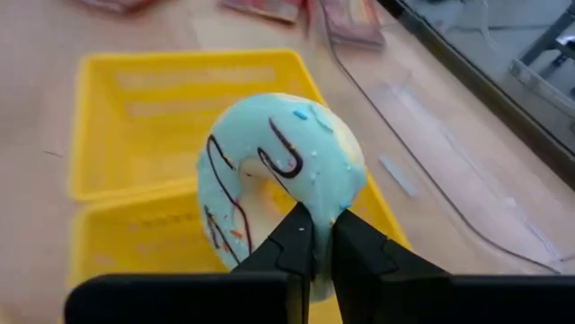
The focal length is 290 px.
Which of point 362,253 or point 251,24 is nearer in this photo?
point 362,253

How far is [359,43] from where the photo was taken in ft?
1.20

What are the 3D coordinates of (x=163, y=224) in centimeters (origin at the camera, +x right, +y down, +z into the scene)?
(-6.8, 3.2, 15.6)

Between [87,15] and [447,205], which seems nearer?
[447,205]

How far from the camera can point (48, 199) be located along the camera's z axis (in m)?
0.18

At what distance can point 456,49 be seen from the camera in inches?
14.84

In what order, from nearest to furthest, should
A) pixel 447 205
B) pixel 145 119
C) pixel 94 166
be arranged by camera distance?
pixel 94 166 → pixel 145 119 → pixel 447 205

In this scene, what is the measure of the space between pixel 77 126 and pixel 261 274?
6.59 inches

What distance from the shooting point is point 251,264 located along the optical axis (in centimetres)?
6.3

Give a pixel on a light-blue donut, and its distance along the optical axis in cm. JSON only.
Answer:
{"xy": [279, 171], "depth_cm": 9.5}

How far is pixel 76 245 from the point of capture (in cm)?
11.7

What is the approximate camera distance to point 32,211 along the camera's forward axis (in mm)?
179

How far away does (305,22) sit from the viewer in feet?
1.23

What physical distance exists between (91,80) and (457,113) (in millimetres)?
346

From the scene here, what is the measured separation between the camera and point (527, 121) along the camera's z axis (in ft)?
1.05

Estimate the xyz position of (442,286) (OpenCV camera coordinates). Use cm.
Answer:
(2.0, 1.6, 3.8)

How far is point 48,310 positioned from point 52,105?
0.15 metres

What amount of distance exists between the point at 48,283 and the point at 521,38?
3.31m
